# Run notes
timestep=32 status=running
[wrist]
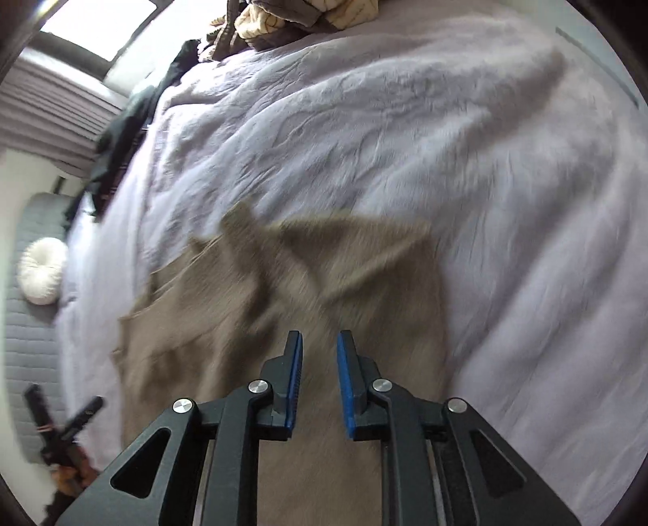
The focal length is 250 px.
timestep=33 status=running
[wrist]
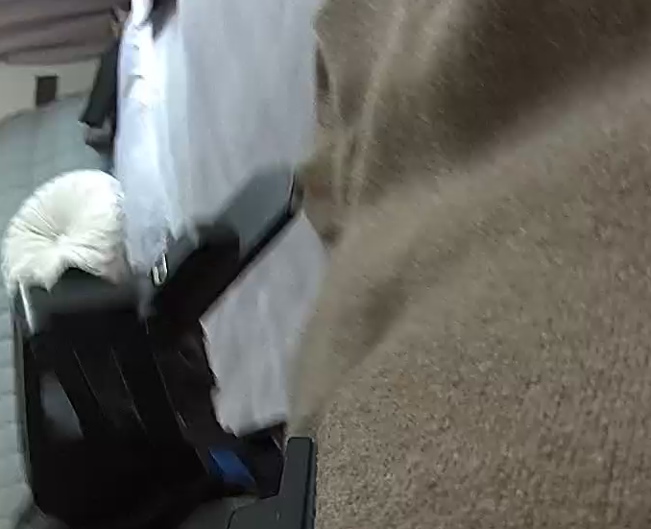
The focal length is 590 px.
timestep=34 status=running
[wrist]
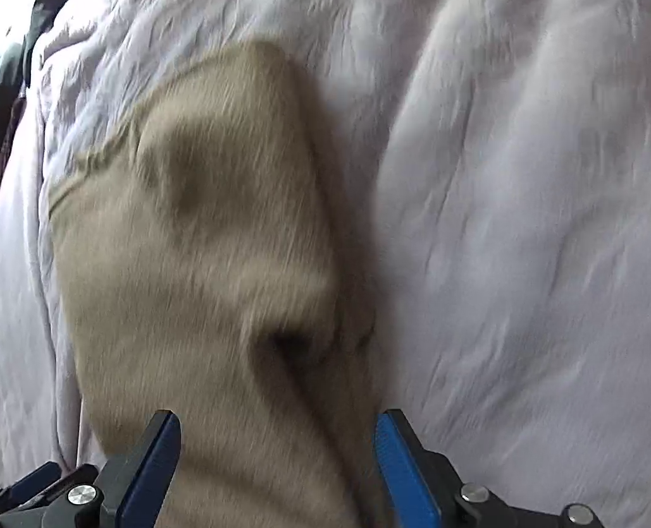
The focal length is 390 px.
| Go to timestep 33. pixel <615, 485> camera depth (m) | 0.058 |
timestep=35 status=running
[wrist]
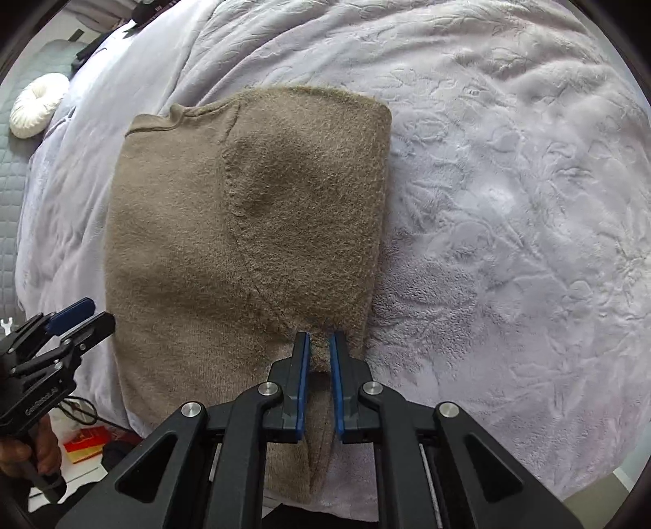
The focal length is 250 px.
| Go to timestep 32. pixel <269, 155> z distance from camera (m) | 0.182 |
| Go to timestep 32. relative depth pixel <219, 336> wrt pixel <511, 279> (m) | 0.068 |
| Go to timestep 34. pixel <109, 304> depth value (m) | 0.215 |
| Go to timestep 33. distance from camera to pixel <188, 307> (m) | 0.128 |
